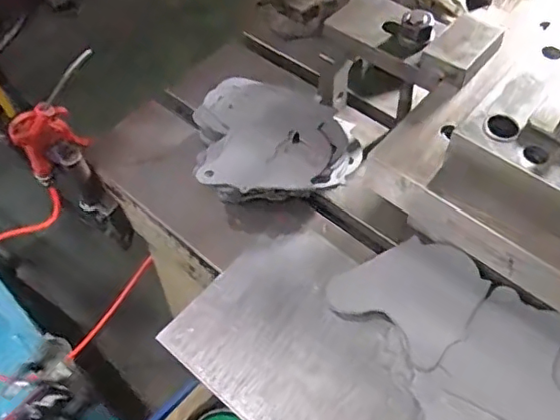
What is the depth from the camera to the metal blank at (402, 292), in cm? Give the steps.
Edges: (334, 275), (445, 351)
True size across the line of sight: about 13.9 cm
Size in pixels = sqrt((445 - 334)^2 + (351 - 275)^2) = 135 px
Focal length: about 560 px
Distance = focal length * true size / size in pixels = 560 * 13.9 / 135 = 57.7 cm
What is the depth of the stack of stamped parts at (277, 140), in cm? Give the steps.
Edges: (197, 158), (363, 158)
True size across the line of sight: about 19.2 cm
Size in pixels = 363 - 197 = 166 px
Distance = focal length * true size / size in pixels = 560 * 19.2 / 166 = 64.8 cm
